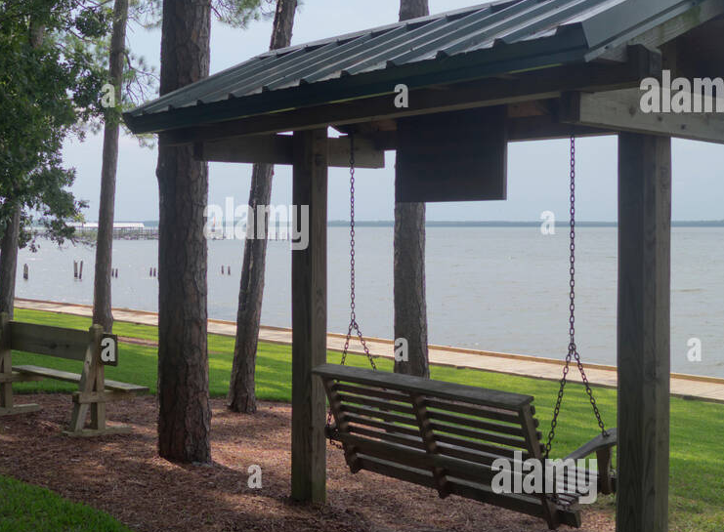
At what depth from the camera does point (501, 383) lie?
1495cm

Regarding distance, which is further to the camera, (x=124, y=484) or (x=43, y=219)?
(x=43, y=219)

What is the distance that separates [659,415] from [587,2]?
2.10 m

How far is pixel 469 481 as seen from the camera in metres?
5.31

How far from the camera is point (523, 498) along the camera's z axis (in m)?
4.93

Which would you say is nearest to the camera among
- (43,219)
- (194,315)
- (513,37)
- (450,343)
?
(513,37)

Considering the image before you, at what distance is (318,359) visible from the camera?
628cm

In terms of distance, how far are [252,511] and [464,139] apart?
289 cm

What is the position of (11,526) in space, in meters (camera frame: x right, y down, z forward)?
(-2.10, 1.57, 5.13)

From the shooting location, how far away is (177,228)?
743cm

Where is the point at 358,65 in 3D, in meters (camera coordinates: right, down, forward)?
(-0.03, -1.11, 4.96)

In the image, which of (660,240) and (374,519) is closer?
(660,240)

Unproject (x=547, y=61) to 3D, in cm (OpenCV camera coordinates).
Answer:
(77, -86, 389)

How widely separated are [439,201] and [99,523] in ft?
9.89

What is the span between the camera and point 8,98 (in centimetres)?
1228

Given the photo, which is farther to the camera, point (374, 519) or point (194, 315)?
point (194, 315)

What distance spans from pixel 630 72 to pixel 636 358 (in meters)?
1.44

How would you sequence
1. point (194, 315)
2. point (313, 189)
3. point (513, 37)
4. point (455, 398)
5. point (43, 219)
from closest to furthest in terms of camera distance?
1. point (513, 37)
2. point (455, 398)
3. point (313, 189)
4. point (194, 315)
5. point (43, 219)

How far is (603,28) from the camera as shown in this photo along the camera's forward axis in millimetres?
3885

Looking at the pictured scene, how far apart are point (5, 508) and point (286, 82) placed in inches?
127

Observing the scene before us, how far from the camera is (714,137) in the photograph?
505 cm

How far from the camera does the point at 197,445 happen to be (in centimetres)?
731

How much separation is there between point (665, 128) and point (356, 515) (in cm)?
331
